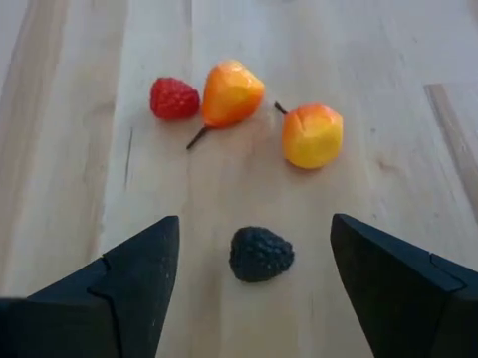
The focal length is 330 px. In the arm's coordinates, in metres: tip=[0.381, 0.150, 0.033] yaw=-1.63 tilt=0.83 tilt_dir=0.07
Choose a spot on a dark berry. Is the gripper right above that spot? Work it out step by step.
Dark berry: pixel (262, 253)
Going straight down, the gripper lands at: (267, 249)
Error right in the picture ~ -0.002 m
Error up in the picture ~ -0.001 m
Picture right, in the arm's axes = (cos(yaw), sin(yaw)) = (cos(-1.63), sin(-1.63)) = (-0.059, -0.998)
Picture up, in the arm's axes = (-sin(yaw), cos(yaw)) = (0.998, -0.059)
Move = error right * picture right + error up * picture up = -0.002 * (-0.059, -0.998) + (-0.001) * (0.998, -0.059) = (-0.001, 0.002) m
Goal = tip + move = (0.381, 0.150) + (-0.001, 0.002) = (0.380, 0.152) m
Length of the move = sqrt((-0.001)**2 + 0.002**2) = 0.002 m
Lined up (within 0.02 m)? 0.002 < 0.02, so yes
